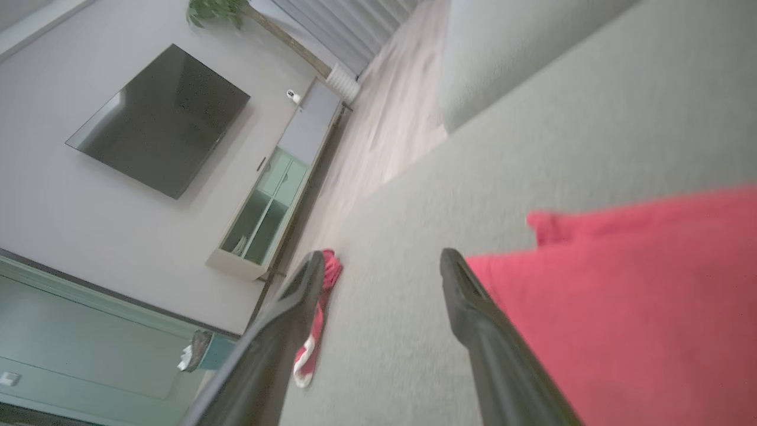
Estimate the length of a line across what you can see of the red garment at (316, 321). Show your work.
Actual size ≈ 19.1 cm
Opposite edges: (299, 387), (334, 253)
Apparent size = √((334 − 299)² + (387 − 253)²) = 138 px
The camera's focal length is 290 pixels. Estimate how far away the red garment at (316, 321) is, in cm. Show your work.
Distance = focal length × actual size / apparent size = 290 × 19.1 / 138 = 40.1 cm
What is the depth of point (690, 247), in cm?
8.5
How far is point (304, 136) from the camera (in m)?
2.594
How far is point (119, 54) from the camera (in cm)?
218.3
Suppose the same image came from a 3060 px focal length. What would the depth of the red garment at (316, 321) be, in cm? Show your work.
Distance = focal length × actual size / apparent size = 3060 × 19.1 / 138 = 423.5 cm
